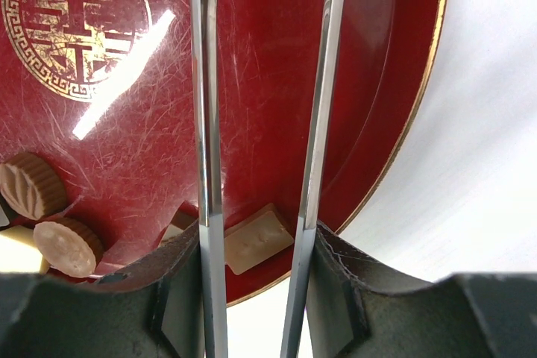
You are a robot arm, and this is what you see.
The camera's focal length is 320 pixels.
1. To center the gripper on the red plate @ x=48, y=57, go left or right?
left
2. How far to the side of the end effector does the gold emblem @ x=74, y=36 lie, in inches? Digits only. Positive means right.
-3.3
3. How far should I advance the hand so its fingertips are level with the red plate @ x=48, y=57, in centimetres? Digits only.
5.9
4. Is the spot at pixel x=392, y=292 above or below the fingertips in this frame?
below
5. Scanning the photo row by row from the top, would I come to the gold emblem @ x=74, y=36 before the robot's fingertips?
yes
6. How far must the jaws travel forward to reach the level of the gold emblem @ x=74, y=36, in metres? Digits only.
0.063
